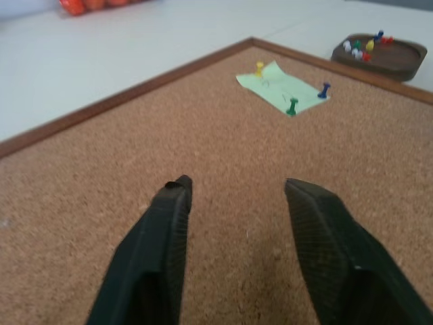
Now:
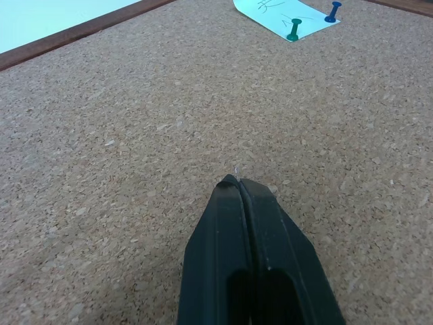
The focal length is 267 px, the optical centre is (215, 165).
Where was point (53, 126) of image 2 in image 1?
[95, 190]
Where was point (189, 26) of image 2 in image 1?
[204, 99]
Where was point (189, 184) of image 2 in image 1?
[209, 246]
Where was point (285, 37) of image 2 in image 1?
[285, 112]
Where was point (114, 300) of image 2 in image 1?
out of view
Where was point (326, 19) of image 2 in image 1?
[319, 95]
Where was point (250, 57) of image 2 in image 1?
[256, 130]
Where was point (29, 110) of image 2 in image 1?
[74, 175]
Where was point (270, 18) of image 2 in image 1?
[272, 93]
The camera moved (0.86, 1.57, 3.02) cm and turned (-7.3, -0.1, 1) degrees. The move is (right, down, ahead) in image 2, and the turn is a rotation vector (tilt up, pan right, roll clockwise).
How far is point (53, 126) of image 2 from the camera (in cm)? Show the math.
Same point in image 1: (95, 190)
Lens distortion: small
Without the rotation = (95, 190) rotated by (7.3, 0.1, -1) degrees = (96, 158)
Shift in x = 96 − 53 = 43 px
Pixels from centre = 96 − 215 = -119 px
Depth = (focal length × move right − pixels from centre × move ahead) ÷ shift = (267 × 0.86 − (-119) × 3.02) ÷ 43 = (229.62 − (-359.38)) ÷ 43 = 589 ÷ 43 = 13.7 cm
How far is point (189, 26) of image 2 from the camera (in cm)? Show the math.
Same point in image 1: (204, 99)
Lens distortion: small
Without the rotation = (204, 99) rotated by (7.3, 0.1, -1) degrees = (203, 62)
Shift in y = 62 − 26 = 36 px
Pixels from centre = 62 − 165 = -103 px
Depth = (focal length × move down − pixels from centre × move ahead) ÷ shift = (267 × 1.57 − (-103) × 3.02) ÷ 36 = (419.19 − (-311.06)) ÷ 36 = 730.25 ÷ 36 = 20.3 cm
